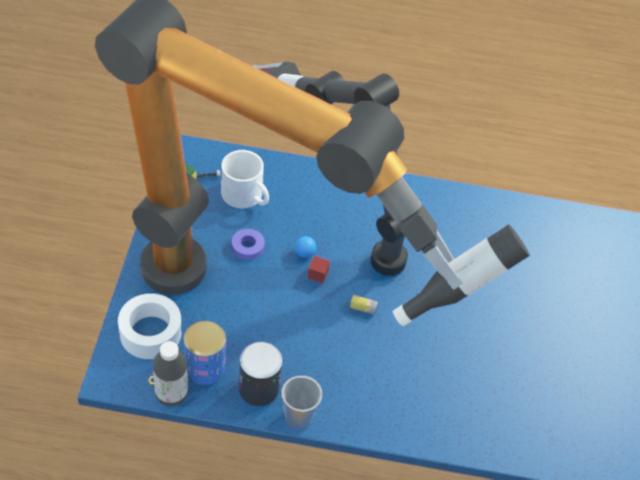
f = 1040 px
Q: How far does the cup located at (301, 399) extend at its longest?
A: Roughly 0.3 feet.
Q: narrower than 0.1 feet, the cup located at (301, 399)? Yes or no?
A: No.
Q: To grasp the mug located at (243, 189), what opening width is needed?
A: Roughly 0.3 feet.
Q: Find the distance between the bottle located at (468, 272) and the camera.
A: Roughly 5.3 feet.
